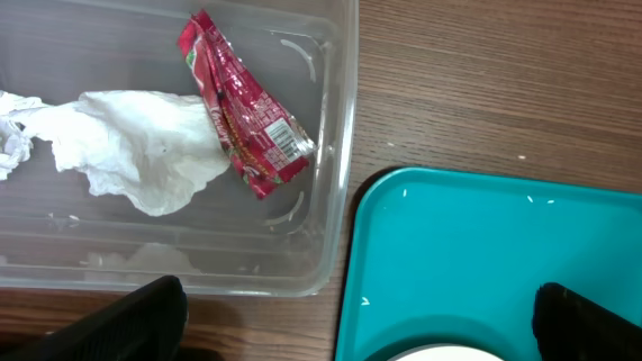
Input: Left of the end effector or right of it, where's the red-and-white crinkled wrapper at (268, 145)?
Output: left
Input: How far in front of the tool tip does the red-and-white crinkled wrapper at (268, 145) sit along the gripper's pointing direction, ignoring sideways offset? I need it in centimeters. Digits only.
Output: 18.7
